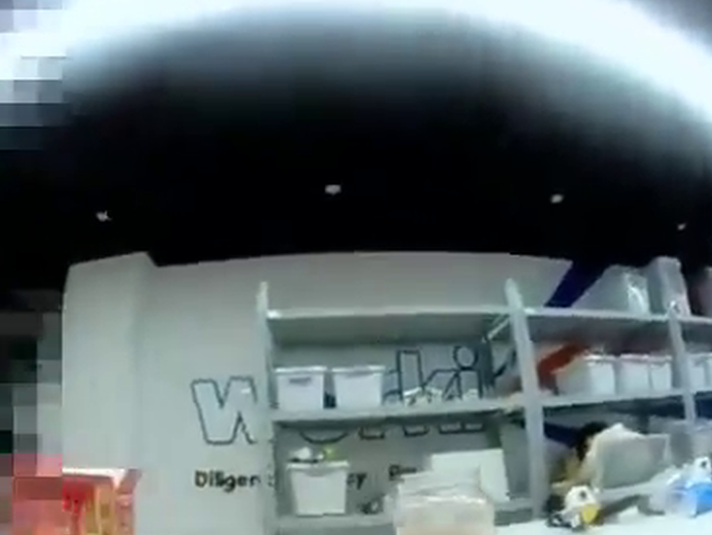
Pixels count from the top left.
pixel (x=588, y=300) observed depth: 3.27m
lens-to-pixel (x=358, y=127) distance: 2.27m
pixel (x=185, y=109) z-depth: 1.97m
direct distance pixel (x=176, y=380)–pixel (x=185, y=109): 1.83m
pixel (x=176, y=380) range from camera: 2.62m
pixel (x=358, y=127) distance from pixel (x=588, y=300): 2.46m
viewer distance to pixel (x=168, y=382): 2.61m
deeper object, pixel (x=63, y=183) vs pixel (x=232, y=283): pixel (x=232, y=283)
